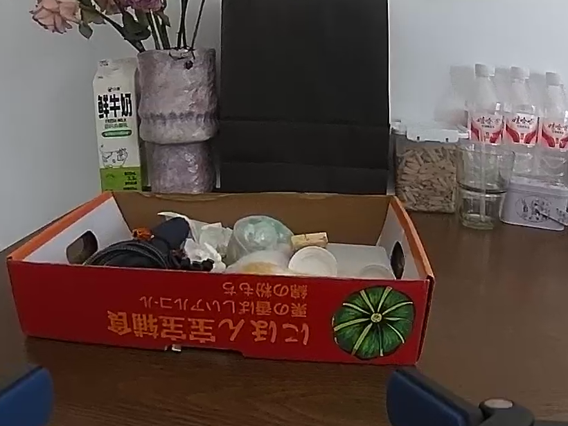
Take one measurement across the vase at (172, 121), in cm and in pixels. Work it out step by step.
Physical size ≈ 12.3 cm
Endpoints: (140, 122), (216, 121)
Apparent size = √((216 - 140)² + (122 - 121)²) = 76 px
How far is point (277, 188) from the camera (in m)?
0.773
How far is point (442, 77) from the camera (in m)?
0.748
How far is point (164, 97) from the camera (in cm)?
77.3
